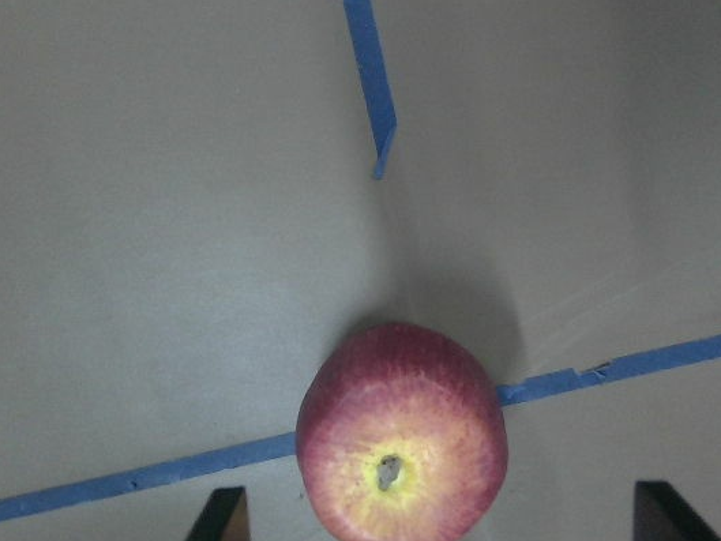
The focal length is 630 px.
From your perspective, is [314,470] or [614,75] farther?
[614,75]

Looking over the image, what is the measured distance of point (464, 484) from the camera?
19.9 cm

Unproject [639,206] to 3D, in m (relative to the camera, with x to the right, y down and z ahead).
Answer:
(0.109, -0.025, 0.244)

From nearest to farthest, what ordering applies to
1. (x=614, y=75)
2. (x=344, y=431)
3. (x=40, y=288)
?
(x=344, y=431)
(x=614, y=75)
(x=40, y=288)

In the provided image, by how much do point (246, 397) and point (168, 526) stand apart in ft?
0.227

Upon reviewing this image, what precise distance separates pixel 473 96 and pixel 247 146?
0.288 ft

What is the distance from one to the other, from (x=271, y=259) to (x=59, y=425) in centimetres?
11.4

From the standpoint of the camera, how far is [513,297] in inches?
9.94

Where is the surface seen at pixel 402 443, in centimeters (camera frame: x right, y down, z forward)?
(1.3, 5.5, 20.0)

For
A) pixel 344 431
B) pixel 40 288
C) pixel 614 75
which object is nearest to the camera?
pixel 344 431

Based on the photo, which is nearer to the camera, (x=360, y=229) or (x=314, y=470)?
(x=314, y=470)

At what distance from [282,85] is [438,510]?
0.160 m

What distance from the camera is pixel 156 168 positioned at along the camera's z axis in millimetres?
246

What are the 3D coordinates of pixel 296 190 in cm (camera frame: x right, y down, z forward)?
(-2.5, -3.1, 24.6)

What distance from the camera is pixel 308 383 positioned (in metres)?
0.262

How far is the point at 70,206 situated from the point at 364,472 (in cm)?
15.2

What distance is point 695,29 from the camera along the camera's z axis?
23.0cm

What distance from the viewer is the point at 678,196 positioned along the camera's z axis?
243 mm

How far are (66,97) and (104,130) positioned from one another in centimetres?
1.8

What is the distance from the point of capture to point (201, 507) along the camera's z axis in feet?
0.901

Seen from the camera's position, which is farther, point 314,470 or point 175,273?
point 175,273

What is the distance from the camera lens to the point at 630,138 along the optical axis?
0.239 metres

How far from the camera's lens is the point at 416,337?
22.5 cm
